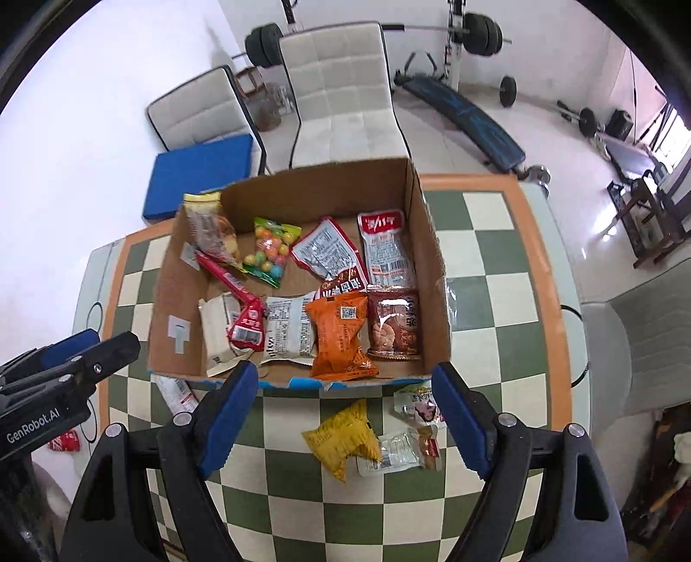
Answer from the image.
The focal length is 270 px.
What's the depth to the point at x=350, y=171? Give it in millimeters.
340 millimeters
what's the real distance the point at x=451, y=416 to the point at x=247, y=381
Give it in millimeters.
84 millimeters
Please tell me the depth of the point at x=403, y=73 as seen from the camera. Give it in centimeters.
153.9 centimeters
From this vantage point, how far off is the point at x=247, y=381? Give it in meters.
0.104 meters
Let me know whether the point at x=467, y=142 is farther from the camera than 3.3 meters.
nope
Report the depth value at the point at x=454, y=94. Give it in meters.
1.375 meters
